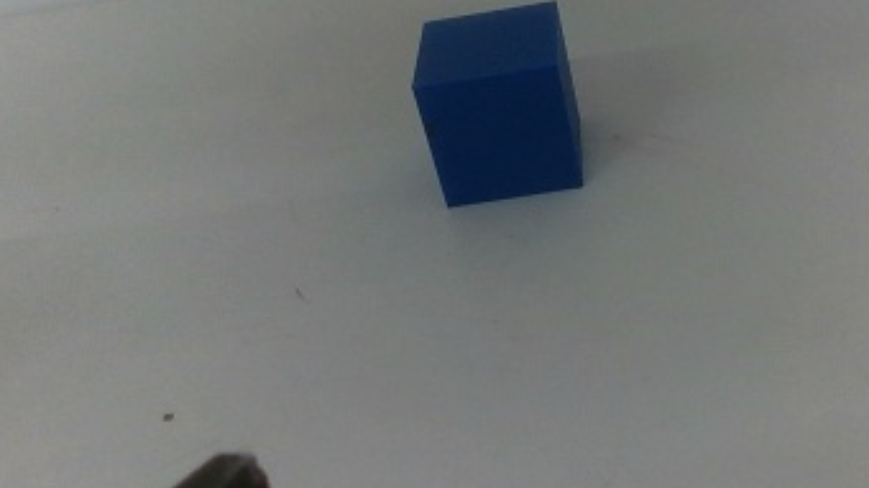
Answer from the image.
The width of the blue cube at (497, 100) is 5 cm.
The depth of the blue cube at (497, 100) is 40 cm.
